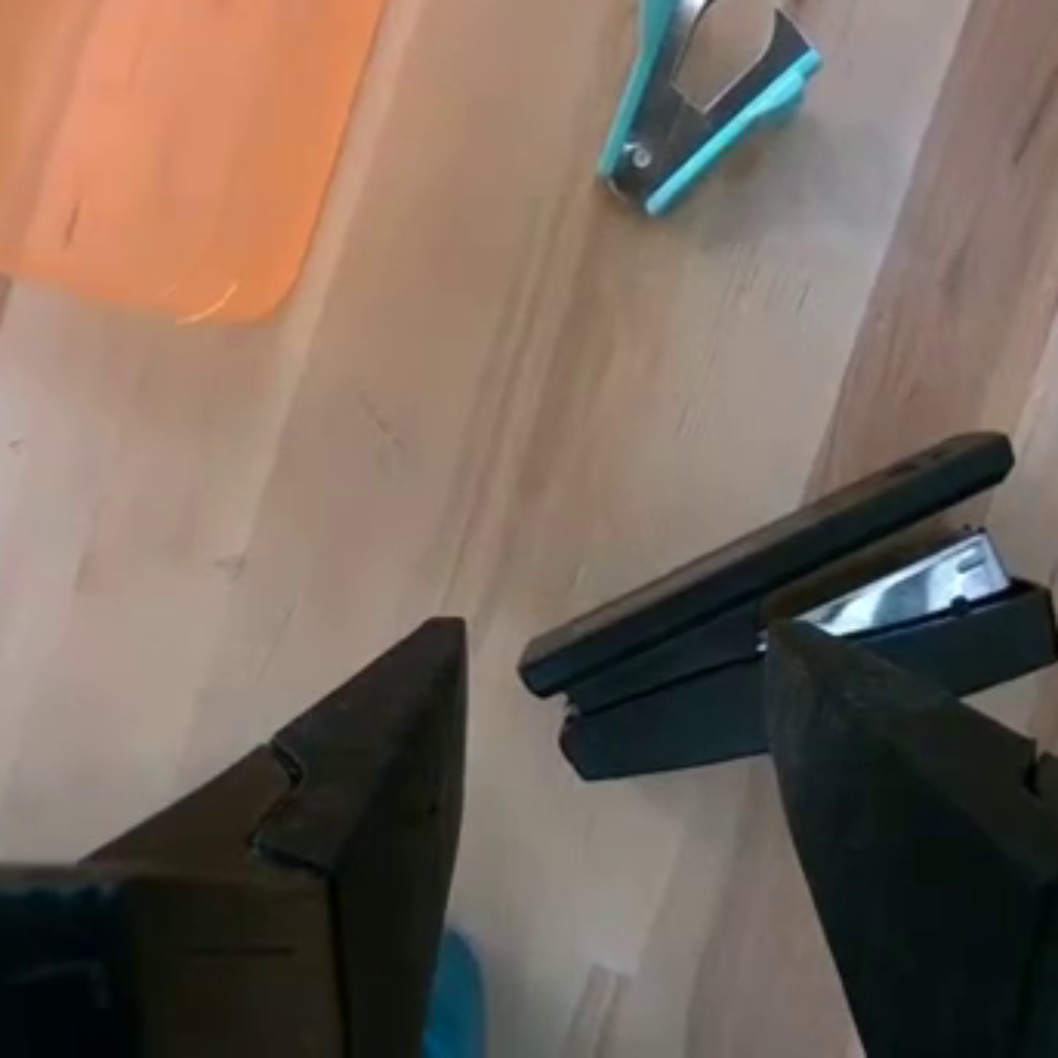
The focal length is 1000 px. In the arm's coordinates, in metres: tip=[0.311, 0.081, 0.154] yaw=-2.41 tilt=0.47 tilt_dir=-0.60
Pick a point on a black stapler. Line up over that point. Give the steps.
Black stapler: pixel (846, 569)
Spot straight below the gripper: (636, 651)
Error right in the picture ≈ 0.049 m
Error up in the picture ≈ 0.019 m
Picture right, in the arm's axes = (cos(yaw), sin(yaw)) = (cos(-2.41), sin(-2.41)) = (-0.744, -0.668)
Picture up, in the arm's axes = (-sin(yaw), cos(yaw)) = (0.668, -0.744)
Move = error right × picture right + error up × picture up = 0.049 × (-0.744, -0.668) + 0.019 × (0.668, -0.744) = (-0.024, -0.047) m
Goal = tip + move = (0.311, 0.081) + (-0.024, -0.047) = (0.287, 0.034) m
Distance to move = √((-0.024)² + (-0.047)²) = 0.053 m
Already lined up (within 0.02 m)? 0.053 ≥ 0.02, so no
